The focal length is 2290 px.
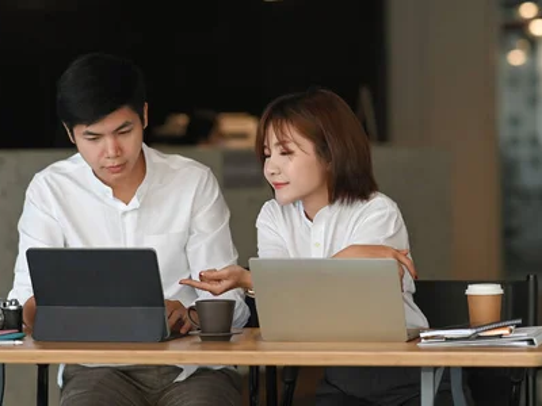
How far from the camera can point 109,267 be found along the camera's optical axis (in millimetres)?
4407

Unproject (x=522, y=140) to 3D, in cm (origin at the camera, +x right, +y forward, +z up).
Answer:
(247, 2248, 62)

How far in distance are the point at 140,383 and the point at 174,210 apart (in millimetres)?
478

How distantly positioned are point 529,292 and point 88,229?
1.03 metres

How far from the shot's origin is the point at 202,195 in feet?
17.7

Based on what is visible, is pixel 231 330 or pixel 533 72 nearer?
pixel 231 330

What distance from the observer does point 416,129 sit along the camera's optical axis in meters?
17.9

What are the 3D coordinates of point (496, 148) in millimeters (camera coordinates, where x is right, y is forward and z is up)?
(1784, 18058, 434)

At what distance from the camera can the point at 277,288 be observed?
4.30 m

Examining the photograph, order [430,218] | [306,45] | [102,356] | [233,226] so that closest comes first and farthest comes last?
[102,356] → [233,226] → [430,218] → [306,45]

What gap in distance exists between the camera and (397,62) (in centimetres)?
1789

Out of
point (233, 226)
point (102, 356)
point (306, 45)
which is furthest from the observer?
point (306, 45)

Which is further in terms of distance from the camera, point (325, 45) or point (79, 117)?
point (325, 45)

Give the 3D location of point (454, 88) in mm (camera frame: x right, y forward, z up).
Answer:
(1433, 17829, 894)

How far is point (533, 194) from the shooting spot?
73.2 ft

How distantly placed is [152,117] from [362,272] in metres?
12.3

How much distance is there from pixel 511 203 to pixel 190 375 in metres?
17.7

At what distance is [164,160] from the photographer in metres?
5.43

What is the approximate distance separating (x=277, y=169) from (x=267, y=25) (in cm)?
1235

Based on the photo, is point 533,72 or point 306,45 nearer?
point 306,45

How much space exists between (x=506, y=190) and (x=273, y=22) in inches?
233

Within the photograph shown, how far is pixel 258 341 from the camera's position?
442 centimetres

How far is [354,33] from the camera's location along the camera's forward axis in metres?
17.6
